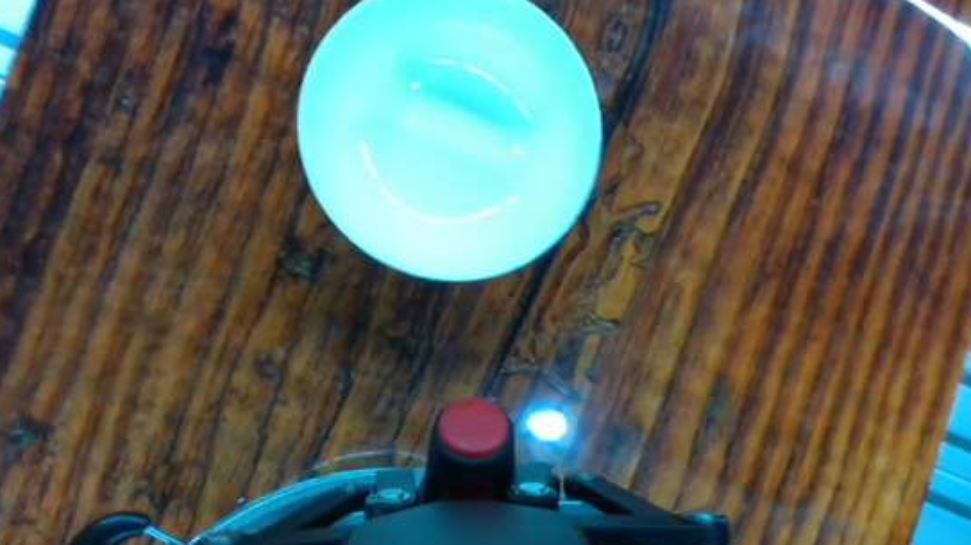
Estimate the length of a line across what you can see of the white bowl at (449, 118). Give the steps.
Real span ~ 15.5 cm
Opposite edges: (299, 128), (599, 128)
Span in the image = 599 - 299 = 300 px
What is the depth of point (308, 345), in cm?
47.4
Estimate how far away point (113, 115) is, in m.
0.460
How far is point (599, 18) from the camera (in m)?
0.501
